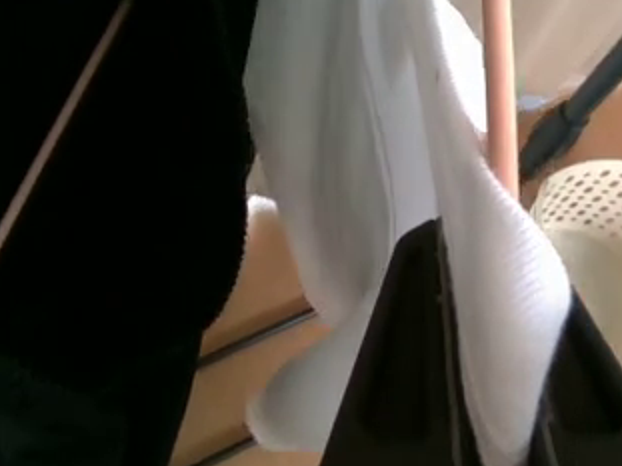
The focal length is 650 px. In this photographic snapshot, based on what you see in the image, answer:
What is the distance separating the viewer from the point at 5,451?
0.230 meters

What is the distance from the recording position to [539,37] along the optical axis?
3.417 feet

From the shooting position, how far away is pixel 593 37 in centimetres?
111.4

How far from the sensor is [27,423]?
0.777 ft

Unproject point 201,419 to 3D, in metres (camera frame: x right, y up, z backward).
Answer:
(-0.186, -0.323, -1.156)

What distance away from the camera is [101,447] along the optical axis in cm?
26.9

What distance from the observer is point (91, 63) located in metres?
0.270

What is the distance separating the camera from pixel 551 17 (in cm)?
98.9

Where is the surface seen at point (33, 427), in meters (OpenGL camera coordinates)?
(-0.094, -0.067, -0.238)

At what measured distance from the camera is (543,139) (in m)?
0.460

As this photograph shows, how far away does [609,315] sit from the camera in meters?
1.210
